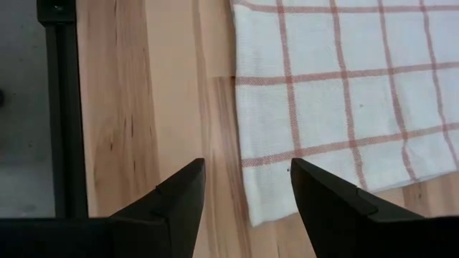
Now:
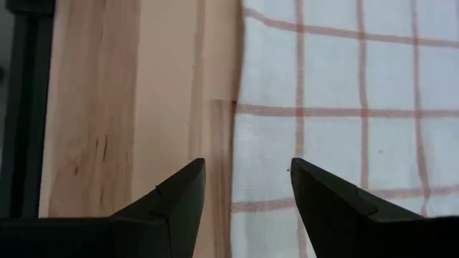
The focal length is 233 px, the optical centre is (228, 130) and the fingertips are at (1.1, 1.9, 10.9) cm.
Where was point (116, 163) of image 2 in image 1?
[142, 138]
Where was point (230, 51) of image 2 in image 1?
[224, 35]
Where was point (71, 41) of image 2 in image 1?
[93, 42]
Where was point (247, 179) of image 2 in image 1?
[252, 138]
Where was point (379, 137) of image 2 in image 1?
[359, 93]
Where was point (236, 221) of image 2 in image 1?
[247, 175]
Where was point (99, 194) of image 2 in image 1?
[132, 164]
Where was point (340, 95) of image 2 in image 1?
[321, 62]
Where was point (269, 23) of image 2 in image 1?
[254, 7]
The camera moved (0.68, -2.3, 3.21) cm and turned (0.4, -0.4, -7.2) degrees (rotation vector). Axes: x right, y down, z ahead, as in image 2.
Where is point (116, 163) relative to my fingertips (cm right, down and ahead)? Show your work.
In image 1: (142, 138)
Lens distortion: small
With the camera's turn undone = (142, 138) rotated by (-0.4, 0.4, 7.2) degrees = (143, 129)
Shift in y = 129 - 163 = -34 px
Pixels from centre = 129 - 130 = -1 px
Depth = (focal length · move down - pixels from centre · move ahead) / shift = (233 · (-2.3) - (-1) · 3.21) / (-34) = (-535.9 - (-3.21)) / (-34) = -532.69 / (-34) = 15.7 cm
Right of the camera = (x - centre x) · depth / focal length = (116 - 228) · 15.7 / 233 = -7.5 cm
Down from the camera = (y - centre y) · depth / focal length = (163 - 130) · 15.7 / 233 = 2.2 cm
From the fingertips = (right, down, depth) - fingertips = (-7.5, 2.2, 15.7) - (1.1, 1.9, 10.9) = (-8.6, 0.3, 4.8) cm
Would closing now pinch that exact spot? no
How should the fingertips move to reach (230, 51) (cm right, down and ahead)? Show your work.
In image 1: (224, 35)
Lens distortion: small
With the camera's turn undone = (224, 35) rotated by (-0.4, 0.4, 7.2) degrees = (237, 37)
Shift in y = 37 - 51 = -14 px
Pixels from centre = 37 - 130 = -93 px
Depth = (focal length · move down - pixels from centre · move ahead) / shift = (233 · (-2.3) - (-93) · 3.21) / (-14) = (-535.9 - (-298.53)) / (-14) = -237.37 / (-14) = 17.0 cm
Right of the camera = (x - centre x) · depth / focal length = (230 - 228) · 17.0 / 233 = 0.1 cm
Down from the camera = (y - centre y) · depth / focal length = (51 - 130) · 17.0 / 233 = -5.8 cm
From the fingertips = (right, down, depth) - fingertips = (0.1, -5.8, 17.0) - (1.1, 1.9, 10.9) = (-1.0, -7.7, 6.1) cm
Would closing now pinch that exact spot? no
